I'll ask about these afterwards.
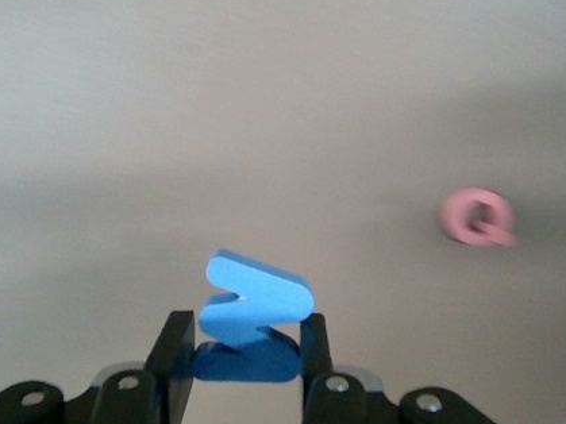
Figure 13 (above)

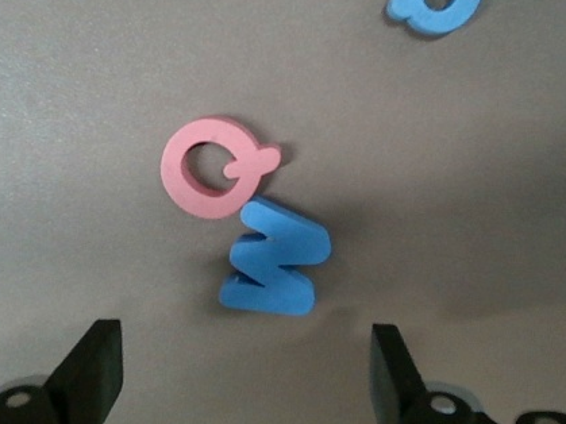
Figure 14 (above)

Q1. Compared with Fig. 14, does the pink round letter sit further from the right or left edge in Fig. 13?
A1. Left.

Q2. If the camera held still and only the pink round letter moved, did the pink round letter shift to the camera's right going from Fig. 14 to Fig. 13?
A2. Yes.

